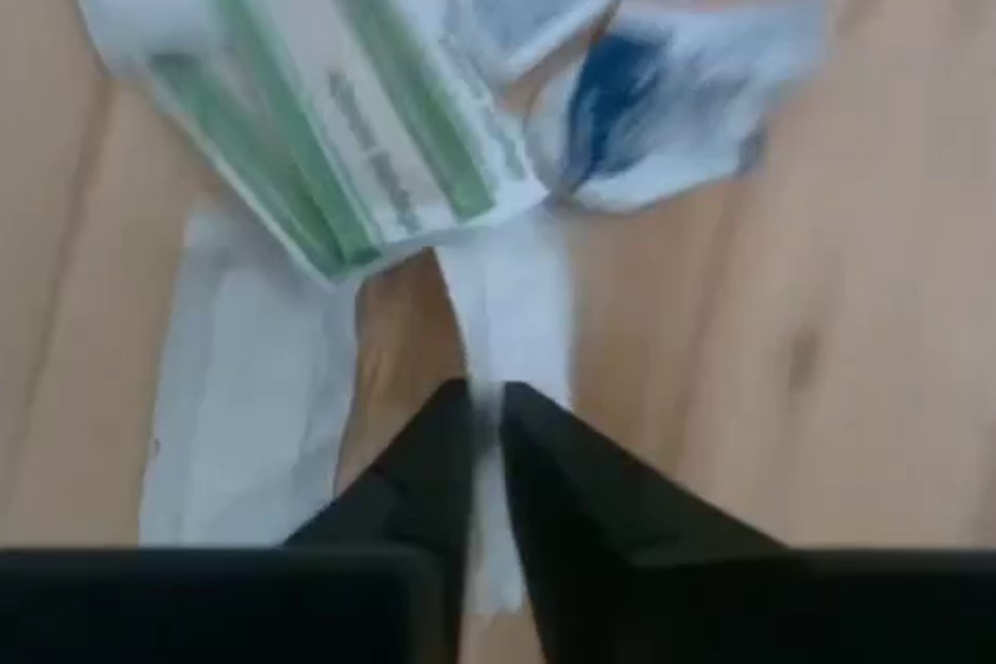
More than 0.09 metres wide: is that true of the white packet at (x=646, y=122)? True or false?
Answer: False
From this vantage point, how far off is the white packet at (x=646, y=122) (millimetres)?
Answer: 130
